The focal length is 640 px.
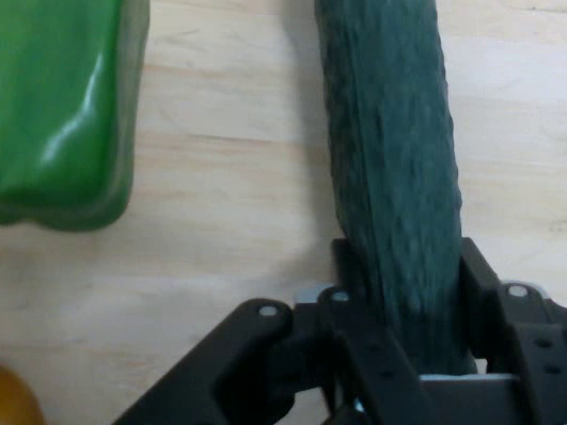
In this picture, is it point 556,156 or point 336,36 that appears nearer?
point 336,36

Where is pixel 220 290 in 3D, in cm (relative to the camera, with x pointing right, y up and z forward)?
(-2.0, -2.5, 20.7)

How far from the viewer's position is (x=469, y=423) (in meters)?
0.106

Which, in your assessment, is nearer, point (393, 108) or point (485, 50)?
point (393, 108)

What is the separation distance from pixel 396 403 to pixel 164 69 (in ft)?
0.518

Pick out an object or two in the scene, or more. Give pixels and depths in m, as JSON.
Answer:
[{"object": "cucumber", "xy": [389, 138], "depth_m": 0.173}]

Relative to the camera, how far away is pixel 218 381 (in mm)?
118

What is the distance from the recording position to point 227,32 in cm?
23.2

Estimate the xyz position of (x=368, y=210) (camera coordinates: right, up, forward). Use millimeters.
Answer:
(23, 0, 174)

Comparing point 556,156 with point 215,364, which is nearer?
point 215,364

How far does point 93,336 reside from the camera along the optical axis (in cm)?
19.9

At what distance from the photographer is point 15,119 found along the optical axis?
0.520 ft

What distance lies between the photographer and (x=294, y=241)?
0.700ft

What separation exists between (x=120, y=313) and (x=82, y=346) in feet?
0.046

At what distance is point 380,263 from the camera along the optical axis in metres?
0.171

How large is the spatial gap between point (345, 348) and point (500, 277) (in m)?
0.116

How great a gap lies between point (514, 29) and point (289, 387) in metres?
0.172

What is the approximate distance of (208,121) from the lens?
0.222 metres
